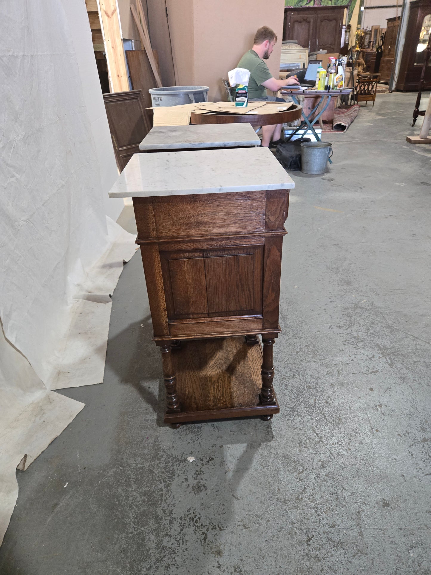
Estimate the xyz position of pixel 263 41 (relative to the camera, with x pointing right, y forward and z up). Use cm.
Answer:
(56, 444, 287)

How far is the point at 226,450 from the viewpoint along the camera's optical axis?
1.42 meters

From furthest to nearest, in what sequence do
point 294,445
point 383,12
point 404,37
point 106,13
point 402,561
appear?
point 383,12 > point 404,37 > point 106,13 > point 294,445 > point 402,561

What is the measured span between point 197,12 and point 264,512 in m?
5.28

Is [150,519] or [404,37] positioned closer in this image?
[150,519]

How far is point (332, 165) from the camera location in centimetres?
471

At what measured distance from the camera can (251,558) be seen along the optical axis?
3.64 ft

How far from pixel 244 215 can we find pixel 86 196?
1759 millimetres

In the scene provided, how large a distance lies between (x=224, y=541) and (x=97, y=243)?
210 centimetres

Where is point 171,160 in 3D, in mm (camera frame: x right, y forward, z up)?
(-157, 1354, 453)

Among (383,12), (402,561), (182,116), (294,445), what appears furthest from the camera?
(383,12)

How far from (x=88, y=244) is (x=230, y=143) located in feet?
4.52

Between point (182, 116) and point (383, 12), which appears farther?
point (383, 12)

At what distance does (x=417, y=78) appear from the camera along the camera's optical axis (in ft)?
33.7

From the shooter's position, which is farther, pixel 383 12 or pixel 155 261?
pixel 383 12

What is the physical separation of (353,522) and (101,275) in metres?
2.00

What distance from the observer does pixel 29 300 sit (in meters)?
1.73

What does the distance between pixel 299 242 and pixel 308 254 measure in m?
0.22

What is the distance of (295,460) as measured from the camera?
54.2 inches

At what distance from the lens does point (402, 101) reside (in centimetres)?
896

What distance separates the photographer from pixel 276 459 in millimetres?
1382

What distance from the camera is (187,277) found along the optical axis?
123 centimetres

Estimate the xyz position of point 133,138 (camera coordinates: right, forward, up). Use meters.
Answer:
(-0.86, 3.98, 1.56)
